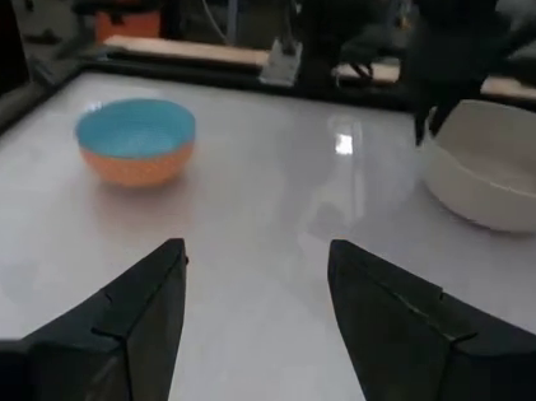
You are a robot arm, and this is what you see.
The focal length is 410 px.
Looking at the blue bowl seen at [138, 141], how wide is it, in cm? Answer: 11.6 centimetres.
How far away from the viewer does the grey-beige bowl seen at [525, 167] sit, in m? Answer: 0.462 metres.
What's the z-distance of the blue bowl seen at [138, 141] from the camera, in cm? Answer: 47.1 centimetres.
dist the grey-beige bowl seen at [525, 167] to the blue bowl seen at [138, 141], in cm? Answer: 44.0 centimetres.
